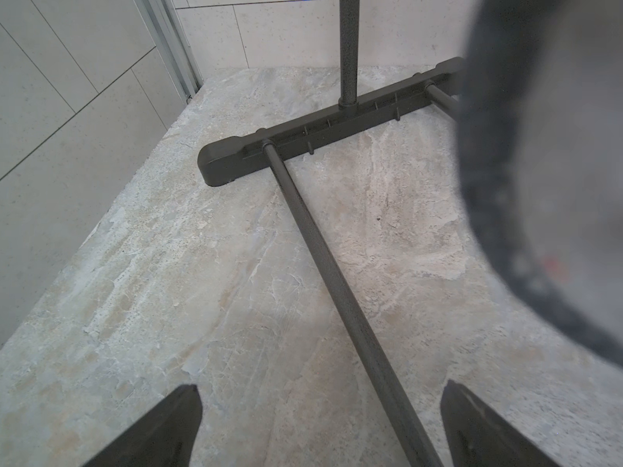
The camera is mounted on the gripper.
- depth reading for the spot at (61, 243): 259mm
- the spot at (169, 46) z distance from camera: 349mm
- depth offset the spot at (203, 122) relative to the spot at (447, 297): 167mm
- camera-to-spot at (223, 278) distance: 195mm
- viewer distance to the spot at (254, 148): 252mm
